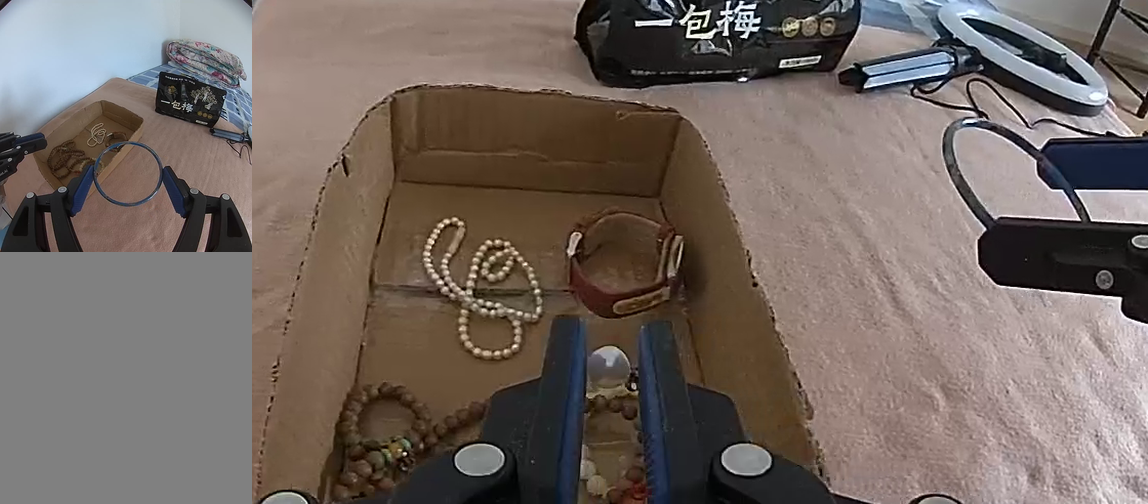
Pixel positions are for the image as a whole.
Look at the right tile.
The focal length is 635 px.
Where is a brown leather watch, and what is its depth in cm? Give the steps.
Pixel: (626, 256)
Opposite edges: (566, 264), (680, 264)
Size in pixels = 680 - 566 = 114 px
Physical size ≈ 5.8 cm
Distance from the camera = focal length * physical size / size in pixels = 635 * 5.8 / 114 = 32.3 cm
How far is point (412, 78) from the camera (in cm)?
44.4
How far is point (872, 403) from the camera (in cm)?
27.6
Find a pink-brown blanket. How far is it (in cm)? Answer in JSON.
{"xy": [912, 327], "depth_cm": 31.5}
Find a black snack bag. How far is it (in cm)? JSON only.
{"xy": [722, 2], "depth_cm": 46.6}
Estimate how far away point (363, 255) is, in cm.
28.3
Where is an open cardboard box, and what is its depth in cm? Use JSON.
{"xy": [732, 237], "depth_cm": 27.1}
